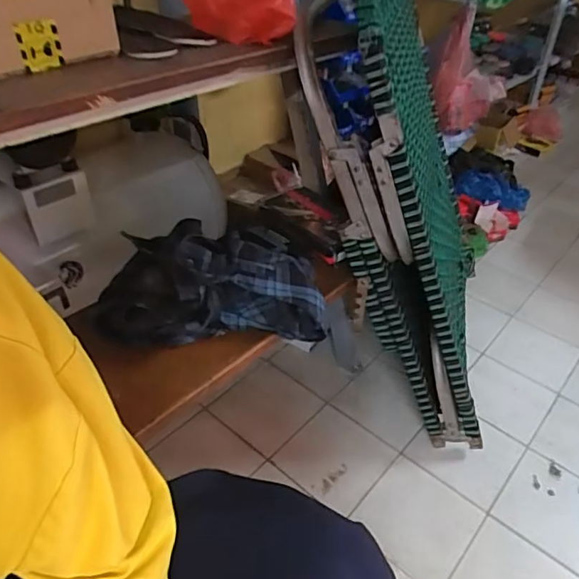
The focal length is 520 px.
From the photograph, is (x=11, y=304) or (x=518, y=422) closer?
(x=11, y=304)

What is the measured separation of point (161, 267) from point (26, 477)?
18.68 inches

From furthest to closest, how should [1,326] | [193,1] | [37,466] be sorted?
[193,1] → [37,466] → [1,326]

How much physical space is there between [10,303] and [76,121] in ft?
1.250

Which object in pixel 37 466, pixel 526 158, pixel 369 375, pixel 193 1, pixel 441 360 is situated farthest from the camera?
pixel 526 158

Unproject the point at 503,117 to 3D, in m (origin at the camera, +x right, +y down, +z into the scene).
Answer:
(1.120, -0.900, 2.617)

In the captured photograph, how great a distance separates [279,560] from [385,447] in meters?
0.788

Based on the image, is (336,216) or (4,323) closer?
(4,323)

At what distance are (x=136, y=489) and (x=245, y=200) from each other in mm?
1441

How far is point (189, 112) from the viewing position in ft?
4.373

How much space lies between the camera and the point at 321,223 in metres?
1.029

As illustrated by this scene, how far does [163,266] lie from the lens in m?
0.734

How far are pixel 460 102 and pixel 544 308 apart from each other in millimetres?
827

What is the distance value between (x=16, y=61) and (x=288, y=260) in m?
0.440

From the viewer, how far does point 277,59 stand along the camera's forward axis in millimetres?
737

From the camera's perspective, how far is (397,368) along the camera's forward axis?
52.15 inches

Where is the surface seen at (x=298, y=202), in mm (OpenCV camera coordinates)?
(20, -183, 1075)

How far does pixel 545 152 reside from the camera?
2594mm

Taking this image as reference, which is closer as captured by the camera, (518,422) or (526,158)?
(518,422)

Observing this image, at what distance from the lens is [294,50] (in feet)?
2.410

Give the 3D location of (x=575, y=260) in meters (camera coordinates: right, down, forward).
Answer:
(1.025, -0.104, 1.803)

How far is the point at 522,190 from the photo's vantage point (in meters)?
1.953

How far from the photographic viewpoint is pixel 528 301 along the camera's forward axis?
157.0 centimetres
